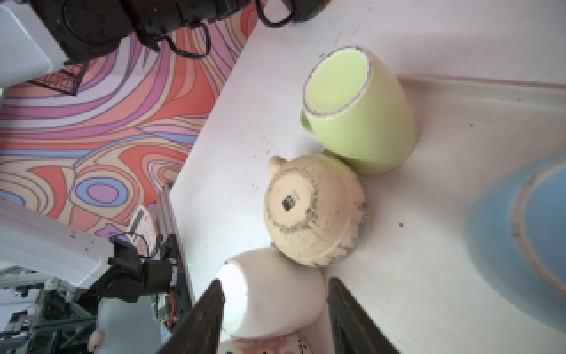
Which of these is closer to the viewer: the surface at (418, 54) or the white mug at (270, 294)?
The white mug at (270, 294)
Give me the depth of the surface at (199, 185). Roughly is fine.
490 millimeters
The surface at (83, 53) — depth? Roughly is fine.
218 millimeters
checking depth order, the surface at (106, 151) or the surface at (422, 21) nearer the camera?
The surface at (422, 21)
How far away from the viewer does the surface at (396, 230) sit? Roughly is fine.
189 millimeters
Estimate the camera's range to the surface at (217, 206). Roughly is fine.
410 millimeters
